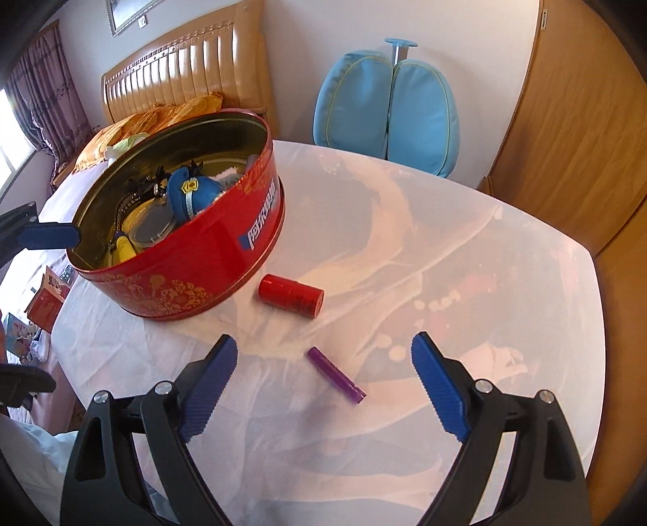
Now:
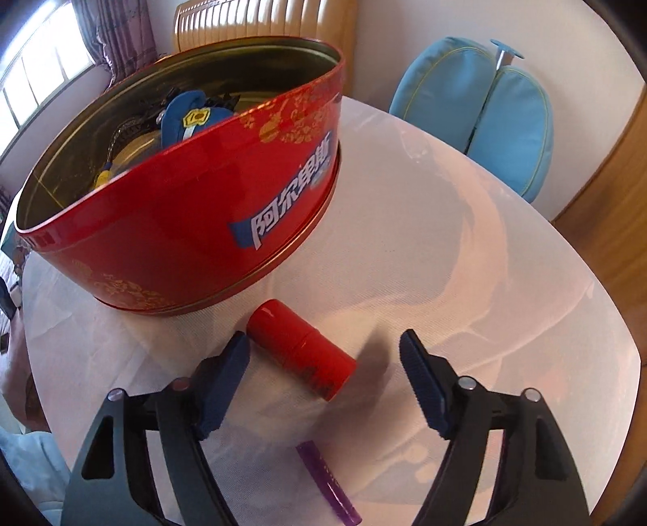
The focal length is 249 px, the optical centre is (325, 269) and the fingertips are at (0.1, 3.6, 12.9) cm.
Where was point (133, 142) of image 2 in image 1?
[133, 211]
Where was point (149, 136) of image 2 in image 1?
[146, 204]
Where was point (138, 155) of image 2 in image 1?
[141, 219]
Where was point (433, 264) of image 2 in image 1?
[357, 232]
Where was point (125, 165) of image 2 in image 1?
[136, 229]
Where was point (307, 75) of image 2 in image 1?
[247, 132]
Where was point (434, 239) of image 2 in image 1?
[355, 218]
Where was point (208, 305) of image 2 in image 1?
[229, 294]
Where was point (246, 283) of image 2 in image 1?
[250, 272]
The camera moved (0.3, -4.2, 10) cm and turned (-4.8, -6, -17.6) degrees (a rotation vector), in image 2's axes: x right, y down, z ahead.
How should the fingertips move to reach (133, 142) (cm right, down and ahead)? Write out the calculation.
Match in image 1: (133, 211)
Lens distortion: too large to triangulate
Depth by eye ≈ 16.6 cm
Right of the camera ≈ -19.2 cm
Down from the camera ≈ -12.7 cm
From the fingertips = (right, down, depth) - fingertips = (-19.2, -12.7, 16.6) - (0.1, 3.6, 12.9) = (-19.3, -16.3, 3.7) cm
Between the fingers? no
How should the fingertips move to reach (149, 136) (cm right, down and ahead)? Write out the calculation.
Match in image 1: (146, 204)
Lens distortion: too large to triangulate
Depth by eye ≈ 16.4 cm
Right of the camera ≈ -16.5 cm
Down from the camera ≈ -12.5 cm
From the fingertips = (right, down, depth) - fingertips = (-16.5, -12.5, 16.4) - (0.1, 3.6, 12.9) = (-16.6, -16.1, 3.5) cm
Between the fingers? no
